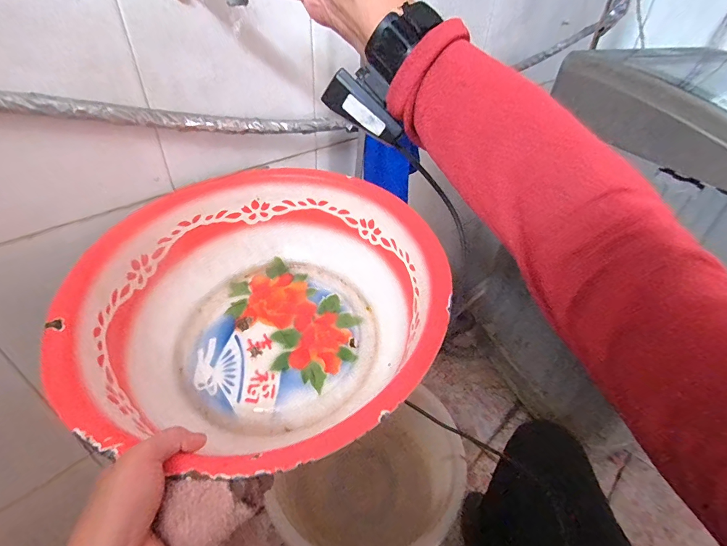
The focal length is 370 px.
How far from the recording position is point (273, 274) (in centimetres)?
55.3

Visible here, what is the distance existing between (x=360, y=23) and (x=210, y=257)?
0.37m

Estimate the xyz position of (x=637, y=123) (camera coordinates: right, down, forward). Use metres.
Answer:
(0.493, -0.270, 0.670)

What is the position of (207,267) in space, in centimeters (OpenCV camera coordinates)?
(-21.9, -0.7, 52.2)

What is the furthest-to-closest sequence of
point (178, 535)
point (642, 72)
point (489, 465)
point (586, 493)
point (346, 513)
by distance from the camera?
1. point (489, 465)
2. point (346, 513)
3. point (642, 72)
4. point (586, 493)
5. point (178, 535)

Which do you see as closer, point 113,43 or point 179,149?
point 113,43

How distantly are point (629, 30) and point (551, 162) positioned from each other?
126.2 centimetres

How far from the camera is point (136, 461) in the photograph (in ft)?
0.77

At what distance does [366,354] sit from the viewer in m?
0.46

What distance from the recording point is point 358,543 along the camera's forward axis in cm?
86.1

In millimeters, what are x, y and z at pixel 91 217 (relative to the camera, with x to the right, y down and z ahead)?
(-338, -69, 461)

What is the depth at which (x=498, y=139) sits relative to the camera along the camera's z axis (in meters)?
0.24

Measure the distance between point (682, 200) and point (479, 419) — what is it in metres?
0.79

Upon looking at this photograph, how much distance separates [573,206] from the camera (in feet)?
0.73

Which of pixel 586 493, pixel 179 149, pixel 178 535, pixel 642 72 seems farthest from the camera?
pixel 642 72

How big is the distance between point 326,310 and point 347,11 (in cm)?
33.3

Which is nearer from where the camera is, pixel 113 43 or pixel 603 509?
pixel 113 43

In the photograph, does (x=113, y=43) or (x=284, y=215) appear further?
(x=284, y=215)

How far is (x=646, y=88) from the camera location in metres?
0.64

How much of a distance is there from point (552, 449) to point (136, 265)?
25.55 inches

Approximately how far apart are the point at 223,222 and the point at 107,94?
0.624 ft

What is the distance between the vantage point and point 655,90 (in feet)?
2.07

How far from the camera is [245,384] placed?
429 millimetres
